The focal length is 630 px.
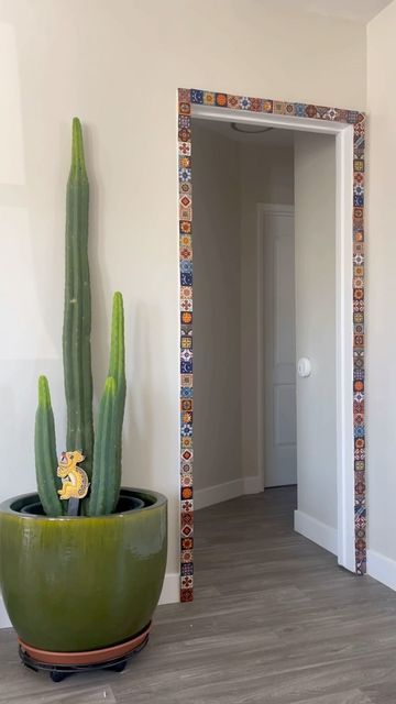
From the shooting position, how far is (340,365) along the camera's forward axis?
9.64 ft

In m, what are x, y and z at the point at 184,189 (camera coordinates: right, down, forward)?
(-0.06, -0.67, 2.60)

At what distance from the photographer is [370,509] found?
2.91m

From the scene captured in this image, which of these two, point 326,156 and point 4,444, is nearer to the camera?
point 4,444

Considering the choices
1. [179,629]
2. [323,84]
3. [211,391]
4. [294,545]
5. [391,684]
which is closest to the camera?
[391,684]

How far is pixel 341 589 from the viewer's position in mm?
2760

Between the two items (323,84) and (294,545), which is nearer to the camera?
(323,84)

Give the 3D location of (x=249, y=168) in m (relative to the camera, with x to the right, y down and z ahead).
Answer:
(0.37, -1.34, 4.57)

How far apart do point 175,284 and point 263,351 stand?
215cm

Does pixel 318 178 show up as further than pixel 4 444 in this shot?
Yes

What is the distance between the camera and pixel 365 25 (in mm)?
2904

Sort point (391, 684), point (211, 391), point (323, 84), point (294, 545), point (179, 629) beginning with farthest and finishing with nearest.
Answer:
point (211, 391) > point (294, 545) > point (323, 84) > point (179, 629) > point (391, 684)

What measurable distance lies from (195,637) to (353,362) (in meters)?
1.37

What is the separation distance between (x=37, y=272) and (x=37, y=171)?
15.3 inches

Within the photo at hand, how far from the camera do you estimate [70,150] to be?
245cm

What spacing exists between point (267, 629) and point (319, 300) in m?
1.65

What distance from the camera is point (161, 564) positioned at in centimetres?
216

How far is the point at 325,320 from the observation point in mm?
3248

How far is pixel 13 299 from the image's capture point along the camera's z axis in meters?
2.40

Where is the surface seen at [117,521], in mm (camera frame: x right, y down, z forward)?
(-259, 544, 2006)

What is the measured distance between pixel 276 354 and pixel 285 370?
0.46 ft

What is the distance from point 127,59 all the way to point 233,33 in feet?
1.65

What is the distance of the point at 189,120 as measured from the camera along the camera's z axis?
2.61 meters
